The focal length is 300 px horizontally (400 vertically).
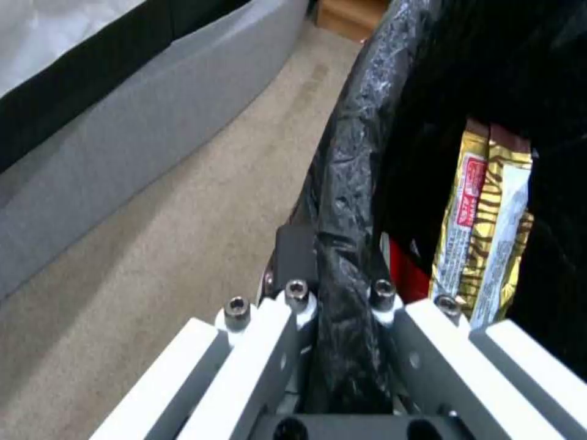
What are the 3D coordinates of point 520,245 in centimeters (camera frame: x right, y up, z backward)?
(14.6, -1.3, -19.2)

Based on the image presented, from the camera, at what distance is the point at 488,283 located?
0.591ft

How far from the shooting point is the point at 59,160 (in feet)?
1.44

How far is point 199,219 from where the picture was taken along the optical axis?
599 mm

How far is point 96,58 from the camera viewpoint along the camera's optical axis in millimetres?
403

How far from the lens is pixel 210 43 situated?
0.61 metres

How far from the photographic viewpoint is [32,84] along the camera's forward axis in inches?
12.90

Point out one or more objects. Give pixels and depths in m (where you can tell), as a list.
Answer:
- dark-and-yellow wrapper (485,226): 0.175 m
- red packet (411,275)

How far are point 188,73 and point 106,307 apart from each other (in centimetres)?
35.1

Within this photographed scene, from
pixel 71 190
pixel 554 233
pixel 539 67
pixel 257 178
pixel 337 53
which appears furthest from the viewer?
pixel 337 53

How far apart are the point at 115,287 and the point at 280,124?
1.571 feet

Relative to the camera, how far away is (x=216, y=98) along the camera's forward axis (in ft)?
2.23

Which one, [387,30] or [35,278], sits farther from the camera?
[35,278]

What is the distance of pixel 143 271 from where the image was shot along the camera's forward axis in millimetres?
525

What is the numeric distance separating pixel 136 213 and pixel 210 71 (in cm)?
26.5

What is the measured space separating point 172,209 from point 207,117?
182 mm

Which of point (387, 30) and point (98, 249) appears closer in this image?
point (387, 30)

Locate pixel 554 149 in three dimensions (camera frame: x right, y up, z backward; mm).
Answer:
(158, 31, -180)
